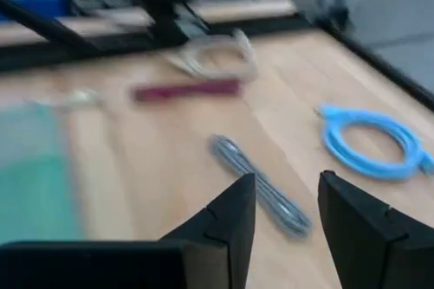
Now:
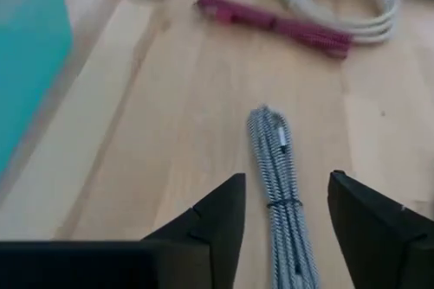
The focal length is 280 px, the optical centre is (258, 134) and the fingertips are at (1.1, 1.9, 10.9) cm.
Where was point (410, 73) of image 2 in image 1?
[278, 83]
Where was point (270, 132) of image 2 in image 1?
[227, 148]
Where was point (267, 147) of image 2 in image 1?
[232, 158]
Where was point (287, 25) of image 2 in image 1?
[197, 86]
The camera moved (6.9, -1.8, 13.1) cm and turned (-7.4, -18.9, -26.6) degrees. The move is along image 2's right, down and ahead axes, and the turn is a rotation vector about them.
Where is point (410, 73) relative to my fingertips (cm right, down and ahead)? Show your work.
Same point in image 1: (278, 83)
Lens distortion: small
Corrected for the turn = (278, 83) rotated by (7.4, 18.9, 26.6) degrees = (409, 78)
Shift in y = 78 - 73 = 5 px, too small to triangulate
Depth by eye ≈ 29.2 cm
Right of the camera ≈ 16.0 cm
Down from the camera ≈ -6.5 cm
From the fingertips = (right, down, depth) - fingertips = (16.0, -6.5, 29.2) - (1.1, 1.9, 10.9) = (14.9, -8.4, 18.3) cm
Would closing now pinch that exact spot? no
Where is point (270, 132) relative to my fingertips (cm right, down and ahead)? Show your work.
Same point in image 1: (227, 148)
Lens distortion: small
Corrected for the turn = (227, 148) rotated by (7.4, 18.9, 26.6) degrees = (323, 119)
Shift in x = 323 - 270 = 53 px
Pixels from centre = 323 - 258 = 65 px
Depth = (focal length × move right - pixels from centre × move ahead) / shift = (280 × 6.9 - 65 × 13.1) / 53 = (1932 - 851.5) / 53 = 1080.5 / 53 = 20.4 cm
Right of the camera = (x - centre x) × depth / focal length = (270 - 258) × 20.4 / 280 = 0.9 cm
Down from the camera = (y - centre y) × depth / focal length = (132 - 134) × 20.4 / 280 = -0.1 cm
From the fingertips = (right, down, depth) - fingertips = (0.9, -0.1, 20.4) - (1.1, 1.9, 10.9) = (-0.2, -2.0, 9.5) cm
Would closing now pinch that exact spot? no
